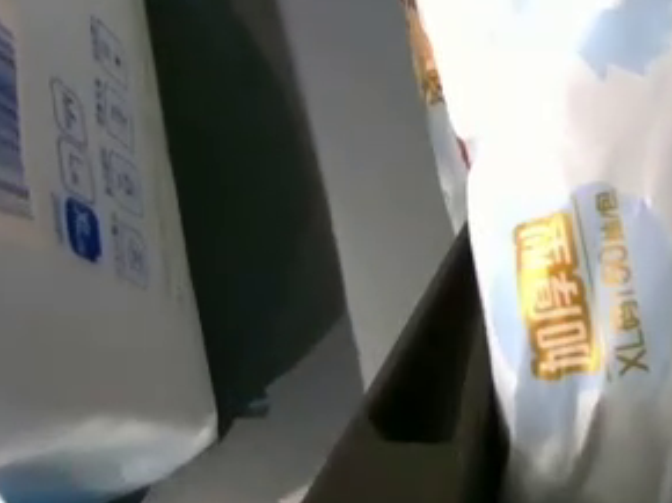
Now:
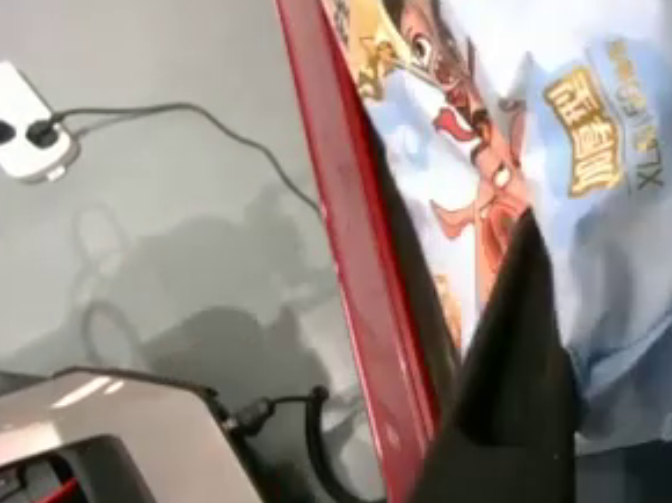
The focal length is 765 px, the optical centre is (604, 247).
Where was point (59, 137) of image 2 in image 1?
out of view
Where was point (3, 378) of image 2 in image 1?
out of view
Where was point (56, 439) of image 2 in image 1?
out of view
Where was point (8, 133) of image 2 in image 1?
out of view
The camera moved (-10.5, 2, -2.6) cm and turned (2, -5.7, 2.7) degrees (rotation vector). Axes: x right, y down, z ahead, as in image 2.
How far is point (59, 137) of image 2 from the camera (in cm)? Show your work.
Same point in image 1: out of view, so can't triangulate
Depth ≈ 109.1 cm
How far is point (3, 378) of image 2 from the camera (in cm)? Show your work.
Same point in image 1: out of view, so can't triangulate
Depth ≈ 82.0 cm
